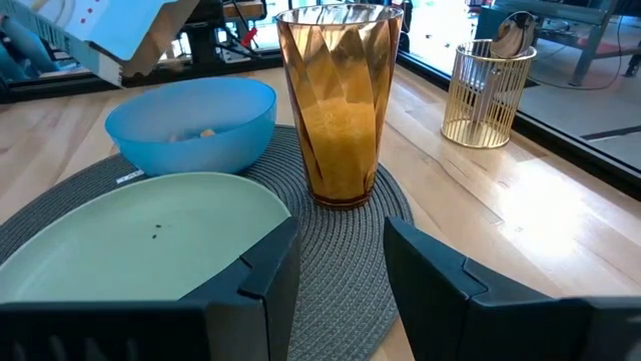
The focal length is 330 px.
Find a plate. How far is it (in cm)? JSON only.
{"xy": [136, 247], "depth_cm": 26.5}
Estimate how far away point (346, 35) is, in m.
0.204
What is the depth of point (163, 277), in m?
0.240
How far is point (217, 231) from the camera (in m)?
0.276
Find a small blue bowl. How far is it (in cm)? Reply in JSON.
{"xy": [225, 105], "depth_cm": 42.5}
